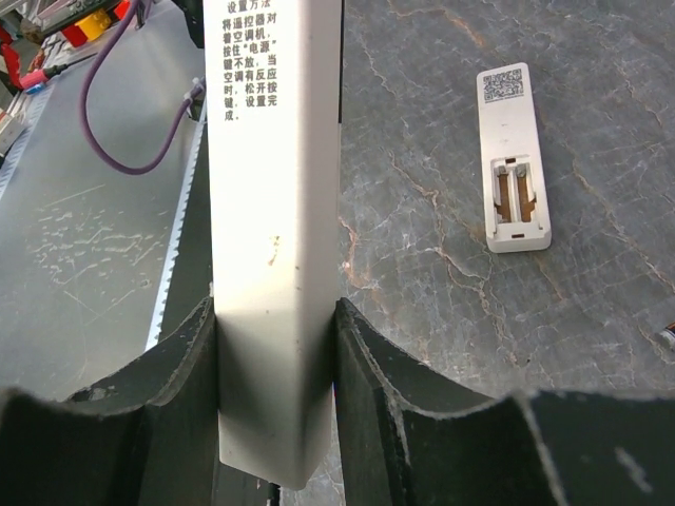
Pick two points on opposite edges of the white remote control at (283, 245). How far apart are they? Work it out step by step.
Actual size ≈ 3.3 cm
Edge pixels: (212, 245), (338, 245)
Size in the image = 338 − 212 = 126 px
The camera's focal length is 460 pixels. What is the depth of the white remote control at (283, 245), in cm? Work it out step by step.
Distance = focal length × actual size / size in the image = 460 × 3.3 / 126 = 12.0 cm
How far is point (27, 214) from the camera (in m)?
0.584
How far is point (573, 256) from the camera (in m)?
0.269
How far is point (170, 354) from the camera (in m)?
0.095
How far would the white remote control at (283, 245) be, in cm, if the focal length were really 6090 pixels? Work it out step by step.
Distance = focal length × actual size / size in the image = 6090 × 3.3 / 126 = 159.5 cm
